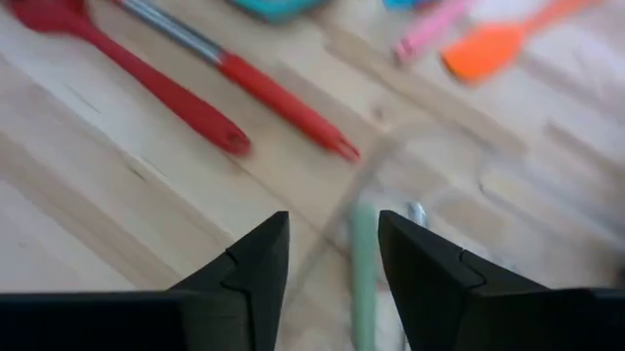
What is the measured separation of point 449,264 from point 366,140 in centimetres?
18.2

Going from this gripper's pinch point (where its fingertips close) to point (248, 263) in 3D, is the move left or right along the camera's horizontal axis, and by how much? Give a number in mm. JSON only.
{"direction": "left", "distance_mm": 24}

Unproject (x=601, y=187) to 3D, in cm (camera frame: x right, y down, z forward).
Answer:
(21.8, 1.2, 23.6)

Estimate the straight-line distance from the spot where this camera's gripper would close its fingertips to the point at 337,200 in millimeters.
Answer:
127

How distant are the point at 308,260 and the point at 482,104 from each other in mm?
182

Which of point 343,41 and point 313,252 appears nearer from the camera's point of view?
point 313,252

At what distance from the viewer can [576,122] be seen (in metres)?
0.247

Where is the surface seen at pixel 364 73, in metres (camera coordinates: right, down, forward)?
(0.044, -0.079, 0.256)

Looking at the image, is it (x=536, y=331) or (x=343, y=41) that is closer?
(x=536, y=331)

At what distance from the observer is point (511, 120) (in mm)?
247

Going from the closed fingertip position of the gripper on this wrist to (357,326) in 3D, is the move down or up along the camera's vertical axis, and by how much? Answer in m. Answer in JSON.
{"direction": "down", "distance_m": 0.086}

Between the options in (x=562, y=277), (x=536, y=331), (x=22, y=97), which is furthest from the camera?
(x=22, y=97)

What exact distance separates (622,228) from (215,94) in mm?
321

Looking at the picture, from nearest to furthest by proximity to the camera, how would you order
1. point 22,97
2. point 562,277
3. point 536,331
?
point 536,331 < point 562,277 < point 22,97

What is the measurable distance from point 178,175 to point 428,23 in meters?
0.234

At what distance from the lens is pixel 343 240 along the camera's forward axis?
0.753 feet

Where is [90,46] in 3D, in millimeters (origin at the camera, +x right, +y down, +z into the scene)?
(-183, -105, 262)

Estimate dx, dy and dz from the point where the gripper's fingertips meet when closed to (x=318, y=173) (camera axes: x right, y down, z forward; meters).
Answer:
(-0.004, -0.018, 0.130)

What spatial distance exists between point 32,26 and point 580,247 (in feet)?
1.518

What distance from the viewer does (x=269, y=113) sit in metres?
0.249

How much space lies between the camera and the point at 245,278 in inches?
2.48

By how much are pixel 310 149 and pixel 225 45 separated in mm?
113

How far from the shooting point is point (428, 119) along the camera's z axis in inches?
9.75

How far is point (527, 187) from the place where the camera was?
237 millimetres

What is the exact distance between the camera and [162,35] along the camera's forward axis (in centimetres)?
26.3

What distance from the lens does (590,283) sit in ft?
0.729
